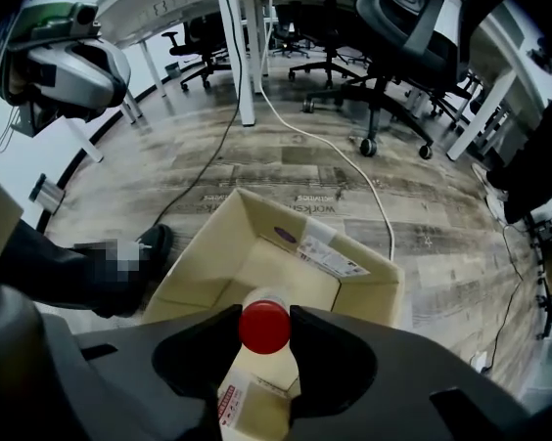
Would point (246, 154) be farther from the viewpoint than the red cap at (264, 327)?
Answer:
yes
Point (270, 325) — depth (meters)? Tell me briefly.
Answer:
The range from the camera to point (270, 325) is 0.079 m.
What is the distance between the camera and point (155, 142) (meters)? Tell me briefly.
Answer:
Point (155, 142) has a depth from the camera of 0.610 m.
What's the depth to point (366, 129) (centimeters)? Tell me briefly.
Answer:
The distance from the camera to point (366, 129) is 59.5 cm.
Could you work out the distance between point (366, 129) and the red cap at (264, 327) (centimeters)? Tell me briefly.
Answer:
The vector from point (366, 129) to the red cap at (264, 327) has a length of 84.6 cm.
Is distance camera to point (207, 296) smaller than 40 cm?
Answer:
yes
